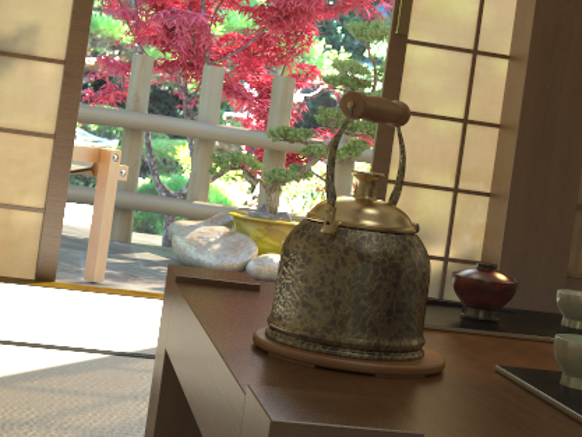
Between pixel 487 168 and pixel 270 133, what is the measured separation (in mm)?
2080

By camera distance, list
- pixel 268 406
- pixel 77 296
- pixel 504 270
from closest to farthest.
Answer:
pixel 268 406 → pixel 77 296 → pixel 504 270

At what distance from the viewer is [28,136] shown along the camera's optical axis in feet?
13.6

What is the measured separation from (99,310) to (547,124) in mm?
1673

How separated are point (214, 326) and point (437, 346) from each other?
288mm

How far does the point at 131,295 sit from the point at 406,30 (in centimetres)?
131

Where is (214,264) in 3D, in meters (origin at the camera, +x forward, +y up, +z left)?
(5.83, -0.21, 0.36)

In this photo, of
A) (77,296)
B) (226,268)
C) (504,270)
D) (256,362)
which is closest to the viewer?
(256,362)

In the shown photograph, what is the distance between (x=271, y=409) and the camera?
104cm

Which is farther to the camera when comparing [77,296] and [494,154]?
[494,154]

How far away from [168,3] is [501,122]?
4.13 m

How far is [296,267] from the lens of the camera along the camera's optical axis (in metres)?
1.35

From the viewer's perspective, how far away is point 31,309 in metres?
3.51

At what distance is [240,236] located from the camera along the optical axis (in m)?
6.02

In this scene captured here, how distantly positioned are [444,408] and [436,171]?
10.7 feet

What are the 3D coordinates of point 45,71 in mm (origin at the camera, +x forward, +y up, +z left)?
(4130, 489, 817)

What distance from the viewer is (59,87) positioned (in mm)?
4144

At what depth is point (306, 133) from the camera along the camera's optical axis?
636 cm

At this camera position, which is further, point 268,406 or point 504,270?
point 504,270

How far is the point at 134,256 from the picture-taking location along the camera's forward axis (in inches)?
243

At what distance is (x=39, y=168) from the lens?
164 inches

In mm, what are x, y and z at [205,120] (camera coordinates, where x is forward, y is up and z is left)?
(6811, 539, 468)

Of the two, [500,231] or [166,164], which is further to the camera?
[166,164]
